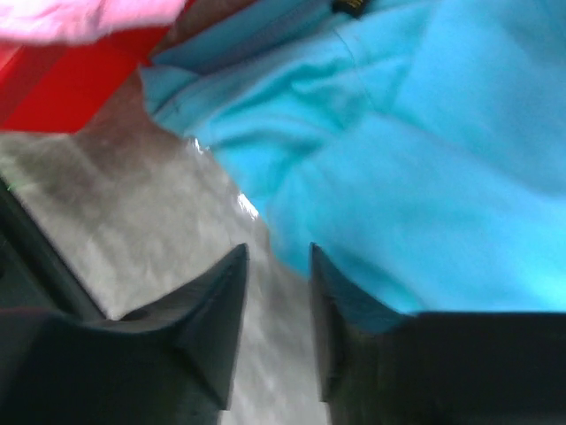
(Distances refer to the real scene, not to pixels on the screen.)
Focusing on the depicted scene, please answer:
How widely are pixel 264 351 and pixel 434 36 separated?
0.559 ft

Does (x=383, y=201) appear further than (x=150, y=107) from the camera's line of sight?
No

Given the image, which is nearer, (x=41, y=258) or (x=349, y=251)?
(x=349, y=251)

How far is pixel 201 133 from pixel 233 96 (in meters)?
0.022

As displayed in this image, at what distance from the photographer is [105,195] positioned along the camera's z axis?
0.605ft

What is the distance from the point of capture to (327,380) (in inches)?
3.67

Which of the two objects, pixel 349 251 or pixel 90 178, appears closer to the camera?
pixel 349 251

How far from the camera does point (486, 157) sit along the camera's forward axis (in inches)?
5.42

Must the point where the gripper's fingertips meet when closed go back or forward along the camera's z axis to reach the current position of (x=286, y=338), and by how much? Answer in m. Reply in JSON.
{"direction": "forward", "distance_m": 0.033}

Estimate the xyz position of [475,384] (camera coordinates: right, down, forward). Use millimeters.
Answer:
(16, 15, 30)

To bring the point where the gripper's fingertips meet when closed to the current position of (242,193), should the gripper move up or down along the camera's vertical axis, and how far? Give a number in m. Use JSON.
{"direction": "up", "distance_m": 0.027}

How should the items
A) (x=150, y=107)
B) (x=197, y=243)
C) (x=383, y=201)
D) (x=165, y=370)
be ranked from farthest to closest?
(x=197, y=243)
(x=150, y=107)
(x=383, y=201)
(x=165, y=370)

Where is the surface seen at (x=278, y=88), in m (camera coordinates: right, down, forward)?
(-0.005, -0.053, 0.151)

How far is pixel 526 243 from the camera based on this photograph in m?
0.134

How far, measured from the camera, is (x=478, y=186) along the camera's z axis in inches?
5.33

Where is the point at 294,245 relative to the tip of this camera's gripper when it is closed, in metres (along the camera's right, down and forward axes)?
(0.007, -0.003, 0.004)

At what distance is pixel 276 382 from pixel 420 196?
12.4cm

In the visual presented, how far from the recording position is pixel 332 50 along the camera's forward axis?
0.147 meters

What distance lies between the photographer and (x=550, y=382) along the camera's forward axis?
0.097 feet

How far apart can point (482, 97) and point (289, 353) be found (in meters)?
0.151

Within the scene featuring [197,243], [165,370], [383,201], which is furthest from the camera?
[197,243]

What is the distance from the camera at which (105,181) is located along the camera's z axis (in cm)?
18.3

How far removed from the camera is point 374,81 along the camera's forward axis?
0.143m

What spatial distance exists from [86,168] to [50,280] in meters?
0.067

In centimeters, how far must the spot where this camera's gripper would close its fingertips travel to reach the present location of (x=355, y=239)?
3.4

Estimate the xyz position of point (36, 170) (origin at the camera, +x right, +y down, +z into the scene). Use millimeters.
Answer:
(-138, -22, 188)

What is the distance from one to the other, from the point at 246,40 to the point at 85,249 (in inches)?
5.49
